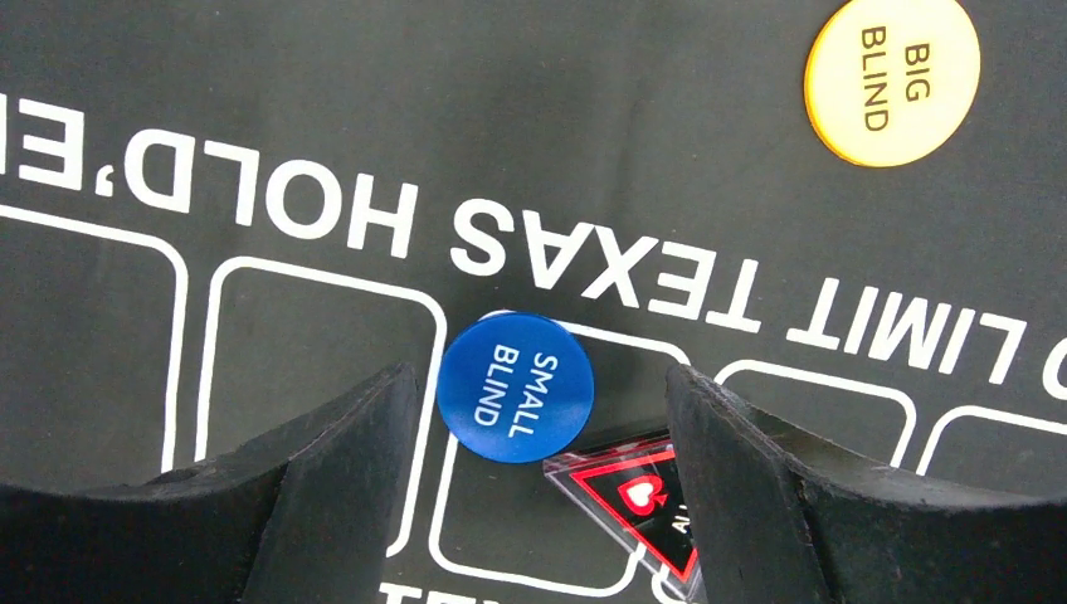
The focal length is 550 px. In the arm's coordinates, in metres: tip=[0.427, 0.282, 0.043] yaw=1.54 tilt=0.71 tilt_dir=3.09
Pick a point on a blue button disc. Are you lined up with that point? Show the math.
Blue button disc: at (516, 370)
Where the gripper would land if it went straight down: (536, 387)
Offset right in the image ≈ -0.006 m
Offset up in the image ≈ 0.006 m
Image right, in the arm's axes = (cos(yaw), sin(yaw)) = (cos(1.54), sin(1.54)) = (0.031, 1.000)
Image up, in the arm's axes = (-sin(yaw), cos(yaw)) = (-1.000, 0.031)
Move = offset right × image right + offset up × image up = -0.006 × (0.031, 1.000) + 0.006 × (-1.000, 0.031) = (-0.006, -0.006) m
Goal = tip + move = (0.427, 0.282) + (-0.006, -0.006) = (0.421, 0.276) m
Length of the move = √((-0.006)² + (-0.006)²) = 0.008 m
Lined up (within 0.02 m)? 0.008 < 0.02, so yes
